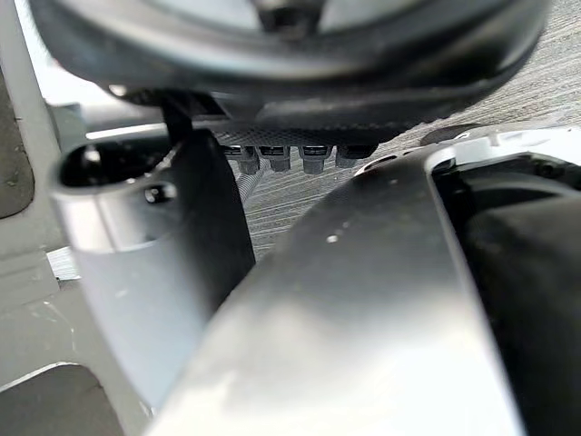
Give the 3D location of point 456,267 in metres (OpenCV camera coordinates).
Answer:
(0.037, 0.011, 0.064)

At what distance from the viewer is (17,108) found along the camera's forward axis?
0.251m

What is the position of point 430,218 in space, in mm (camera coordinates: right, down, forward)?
(40, -1, 80)

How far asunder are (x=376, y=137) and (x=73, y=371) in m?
0.280

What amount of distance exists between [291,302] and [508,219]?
9.4cm

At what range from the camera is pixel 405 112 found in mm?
61

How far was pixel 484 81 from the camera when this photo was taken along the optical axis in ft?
0.177

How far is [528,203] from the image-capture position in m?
0.122

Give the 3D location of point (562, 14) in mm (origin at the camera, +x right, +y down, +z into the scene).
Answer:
(427, -331, 416)

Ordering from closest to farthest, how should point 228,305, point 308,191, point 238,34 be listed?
1. point 238,34
2. point 228,305
3. point 308,191

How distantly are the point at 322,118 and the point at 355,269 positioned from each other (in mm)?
37

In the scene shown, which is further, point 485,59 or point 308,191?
point 308,191

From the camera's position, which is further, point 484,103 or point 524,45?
point 484,103

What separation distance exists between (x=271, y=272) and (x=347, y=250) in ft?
0.072

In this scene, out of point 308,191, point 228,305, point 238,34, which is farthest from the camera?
point 308,191

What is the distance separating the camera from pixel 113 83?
1.95 inches

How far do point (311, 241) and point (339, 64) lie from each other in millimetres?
48

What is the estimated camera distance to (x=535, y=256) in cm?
8.9

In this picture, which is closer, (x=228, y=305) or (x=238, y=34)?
(x=238, y=34)

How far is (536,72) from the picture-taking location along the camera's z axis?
1.491 ft

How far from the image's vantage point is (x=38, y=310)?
204 mm

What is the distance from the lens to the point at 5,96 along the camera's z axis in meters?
0.243
